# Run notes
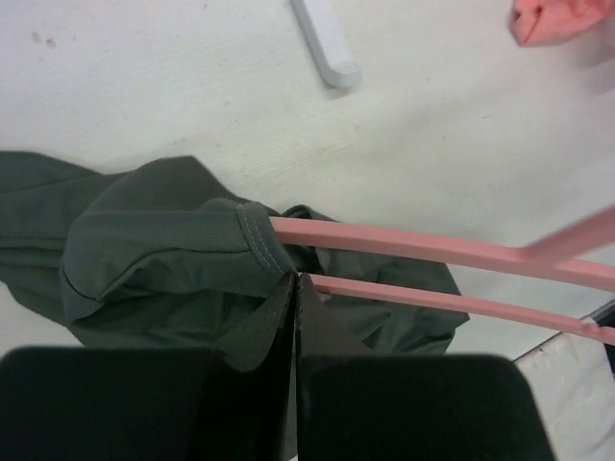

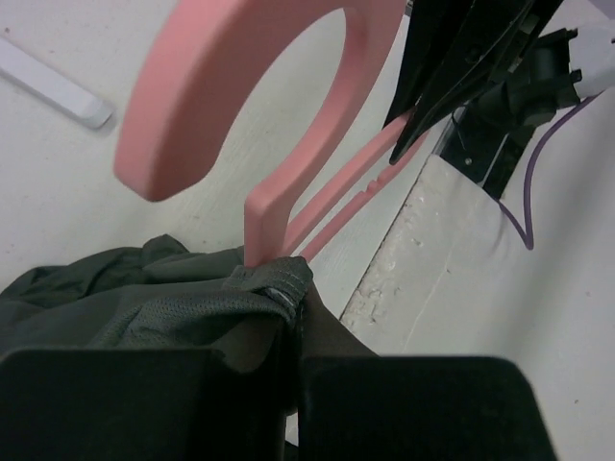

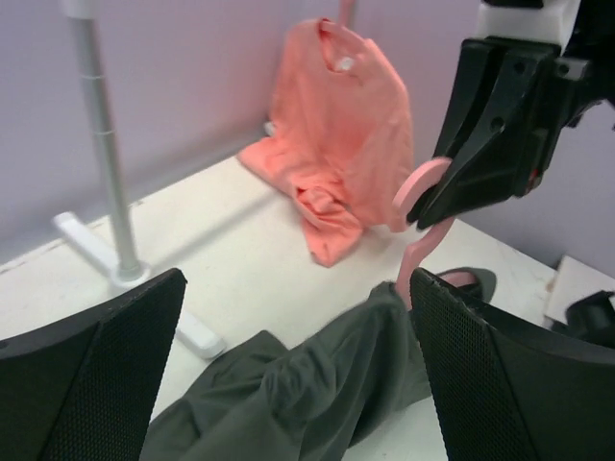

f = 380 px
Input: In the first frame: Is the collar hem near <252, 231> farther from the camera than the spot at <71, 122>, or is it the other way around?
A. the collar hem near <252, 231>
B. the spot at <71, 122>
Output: B
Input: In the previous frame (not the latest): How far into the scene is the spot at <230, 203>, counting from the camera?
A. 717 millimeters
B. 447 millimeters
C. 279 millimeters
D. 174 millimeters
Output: B
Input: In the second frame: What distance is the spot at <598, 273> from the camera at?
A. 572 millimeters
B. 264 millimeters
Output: A
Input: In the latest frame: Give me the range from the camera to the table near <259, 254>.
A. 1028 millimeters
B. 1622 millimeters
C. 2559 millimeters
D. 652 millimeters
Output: D
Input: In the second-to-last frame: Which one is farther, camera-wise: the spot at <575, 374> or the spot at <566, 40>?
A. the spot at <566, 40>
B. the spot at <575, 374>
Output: B
